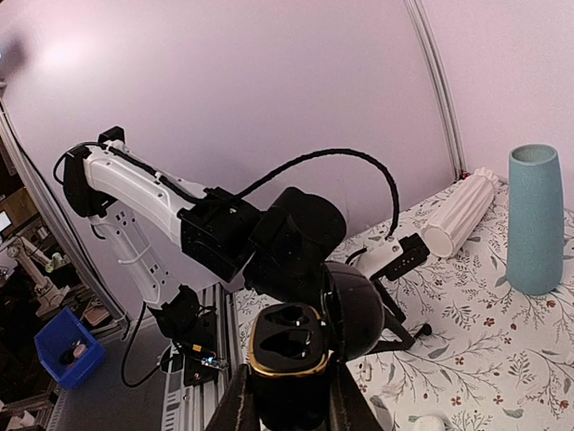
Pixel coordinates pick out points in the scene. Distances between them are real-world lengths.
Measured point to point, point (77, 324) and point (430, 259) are 32.4 inches apart.
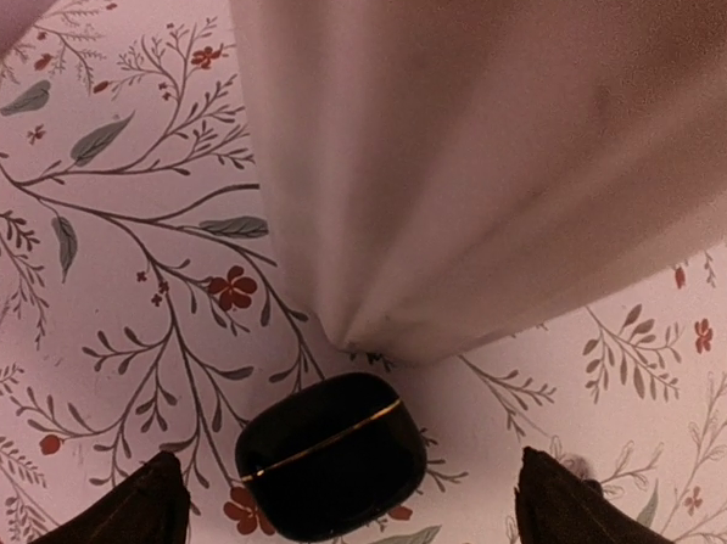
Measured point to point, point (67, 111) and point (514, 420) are 8.9 inches apart.
